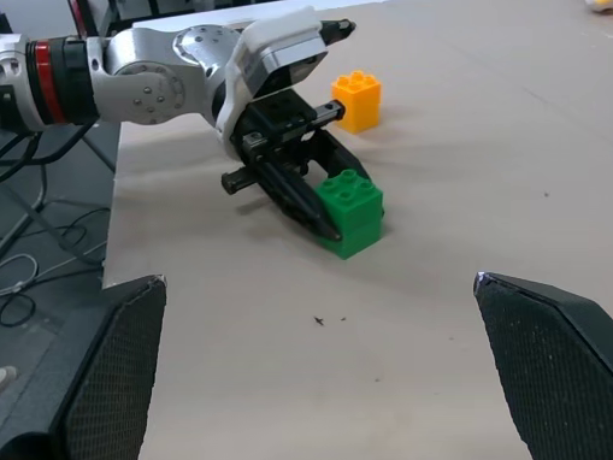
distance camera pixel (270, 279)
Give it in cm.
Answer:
27.3 cm
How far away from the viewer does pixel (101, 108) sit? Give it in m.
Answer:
0.327 m
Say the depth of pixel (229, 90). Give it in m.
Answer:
0.294 m
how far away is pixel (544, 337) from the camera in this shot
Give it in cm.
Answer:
7.9 cm
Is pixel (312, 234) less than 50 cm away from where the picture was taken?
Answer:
yes
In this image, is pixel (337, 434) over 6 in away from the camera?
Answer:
yes
